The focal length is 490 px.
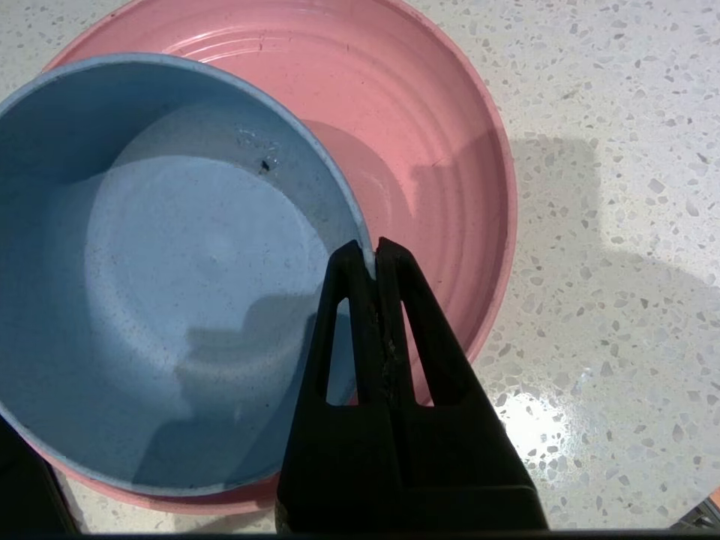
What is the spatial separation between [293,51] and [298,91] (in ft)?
0.053

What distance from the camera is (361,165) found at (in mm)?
187

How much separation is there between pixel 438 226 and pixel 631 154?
0.076 metres

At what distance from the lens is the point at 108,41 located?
18.8 centimetres

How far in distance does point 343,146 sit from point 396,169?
0.023 metres

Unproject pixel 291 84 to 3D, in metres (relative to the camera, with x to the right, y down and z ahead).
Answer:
(-0.028, -0.075, 0.195)

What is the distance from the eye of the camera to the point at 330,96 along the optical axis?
0.191 m

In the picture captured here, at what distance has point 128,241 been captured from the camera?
179 millimetres

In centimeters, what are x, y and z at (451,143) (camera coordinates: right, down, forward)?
(3.2, -4.5, 17.6)

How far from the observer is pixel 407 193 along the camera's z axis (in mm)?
182

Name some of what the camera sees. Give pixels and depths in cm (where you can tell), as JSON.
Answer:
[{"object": "pink plate", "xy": [434, 151], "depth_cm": 17.9}, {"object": "pale-blue bowl", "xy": [149, 270]}]

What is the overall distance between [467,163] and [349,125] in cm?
4.9

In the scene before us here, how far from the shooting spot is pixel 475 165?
0.556 feet

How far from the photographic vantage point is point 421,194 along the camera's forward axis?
18.0 centimetres

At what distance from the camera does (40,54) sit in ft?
0.755
